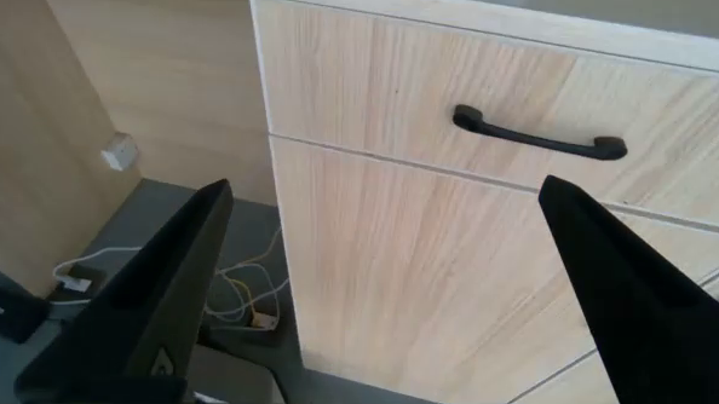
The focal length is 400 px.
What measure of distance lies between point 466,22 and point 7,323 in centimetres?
145.2

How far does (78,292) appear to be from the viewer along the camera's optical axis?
115.9cm

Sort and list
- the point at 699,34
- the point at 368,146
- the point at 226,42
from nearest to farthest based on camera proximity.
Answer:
1. the point at 699,34
2. the point at 368,146
3. the point at 226,42

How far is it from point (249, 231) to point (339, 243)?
2.574ft

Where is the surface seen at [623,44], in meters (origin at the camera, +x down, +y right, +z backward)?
(-0.095, 0.160, -0.239)

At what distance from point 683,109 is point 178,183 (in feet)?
4.831

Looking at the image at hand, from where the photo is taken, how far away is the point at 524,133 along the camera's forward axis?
0.972 ft

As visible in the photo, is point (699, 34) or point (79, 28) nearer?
point (699, 34)

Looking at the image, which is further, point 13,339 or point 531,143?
point 13,339

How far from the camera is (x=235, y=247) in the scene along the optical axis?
1211 mm

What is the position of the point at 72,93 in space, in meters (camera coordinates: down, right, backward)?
(-0.286, -0.759, -1.050)

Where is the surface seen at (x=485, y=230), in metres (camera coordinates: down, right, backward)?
(0.031, 0.136, -0.423)

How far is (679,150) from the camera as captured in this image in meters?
0.292

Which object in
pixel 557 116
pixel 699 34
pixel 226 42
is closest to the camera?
pixel 699 34

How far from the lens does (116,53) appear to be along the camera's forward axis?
1.018 m

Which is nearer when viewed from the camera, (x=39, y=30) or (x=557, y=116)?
(x=557, y=116)

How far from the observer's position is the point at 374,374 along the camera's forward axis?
3.489 ft

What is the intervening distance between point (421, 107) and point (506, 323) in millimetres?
451

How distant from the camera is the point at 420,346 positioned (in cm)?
80.3

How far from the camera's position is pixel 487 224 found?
41.4 cm

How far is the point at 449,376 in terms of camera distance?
3.110 feet

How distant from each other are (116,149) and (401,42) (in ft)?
4.044

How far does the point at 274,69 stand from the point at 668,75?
10.43 inches
